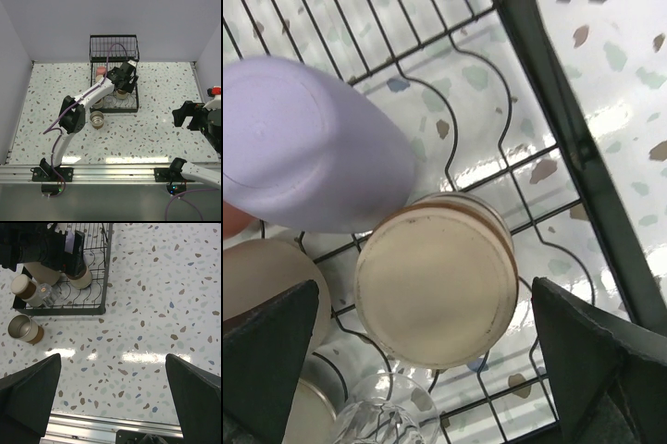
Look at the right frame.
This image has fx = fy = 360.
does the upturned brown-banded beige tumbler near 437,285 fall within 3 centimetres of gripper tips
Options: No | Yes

Yes

